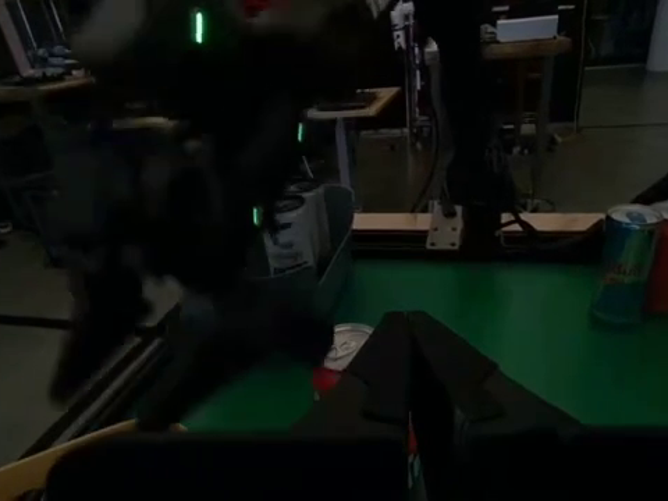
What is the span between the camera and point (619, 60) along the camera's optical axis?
4.95 metres

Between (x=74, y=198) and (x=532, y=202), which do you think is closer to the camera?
(x=74, y=198)

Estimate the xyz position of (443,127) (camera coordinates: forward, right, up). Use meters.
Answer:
(0.568, 0.140, 0.157)

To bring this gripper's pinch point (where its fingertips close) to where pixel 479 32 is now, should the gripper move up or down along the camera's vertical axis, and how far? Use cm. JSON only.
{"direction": "up", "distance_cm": 25.2}

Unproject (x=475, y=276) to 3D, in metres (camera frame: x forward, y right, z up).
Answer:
(0.629, 0.201, -0.037)

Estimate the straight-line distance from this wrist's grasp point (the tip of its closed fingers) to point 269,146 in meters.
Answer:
0.18

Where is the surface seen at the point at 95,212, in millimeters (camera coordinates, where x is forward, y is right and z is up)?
(205, -105, 17)

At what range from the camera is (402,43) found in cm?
253.0

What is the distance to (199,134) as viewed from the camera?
0.24 m

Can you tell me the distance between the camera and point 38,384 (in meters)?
1.89

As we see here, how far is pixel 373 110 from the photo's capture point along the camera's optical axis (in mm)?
2296

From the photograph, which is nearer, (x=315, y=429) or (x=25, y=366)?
(x=315, y=429)

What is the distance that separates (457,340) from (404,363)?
16 mm

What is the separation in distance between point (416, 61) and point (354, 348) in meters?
2.61

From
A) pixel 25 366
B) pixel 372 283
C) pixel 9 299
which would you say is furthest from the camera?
pixel 9 299

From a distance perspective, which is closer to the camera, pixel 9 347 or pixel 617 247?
pixel 617 247

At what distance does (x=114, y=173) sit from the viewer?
205 mm

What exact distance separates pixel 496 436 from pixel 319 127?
9.198ft

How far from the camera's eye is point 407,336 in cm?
8.8

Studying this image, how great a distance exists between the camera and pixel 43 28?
4110 millimetres

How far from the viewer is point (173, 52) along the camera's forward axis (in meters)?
0.21

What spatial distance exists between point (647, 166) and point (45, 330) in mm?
3851

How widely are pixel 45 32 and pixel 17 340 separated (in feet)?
10.58

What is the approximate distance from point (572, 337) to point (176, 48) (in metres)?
0.48

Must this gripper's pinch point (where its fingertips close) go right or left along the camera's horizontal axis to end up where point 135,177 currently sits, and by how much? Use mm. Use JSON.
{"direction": "left", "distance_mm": 106}

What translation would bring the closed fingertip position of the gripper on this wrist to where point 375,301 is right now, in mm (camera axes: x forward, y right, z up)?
(501, 40, -49)

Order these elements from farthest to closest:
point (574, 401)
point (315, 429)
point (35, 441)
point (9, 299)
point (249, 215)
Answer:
point (9, 299)
point (35, 441)
point (574, 401)
point (249, 215)
point (315, 429)
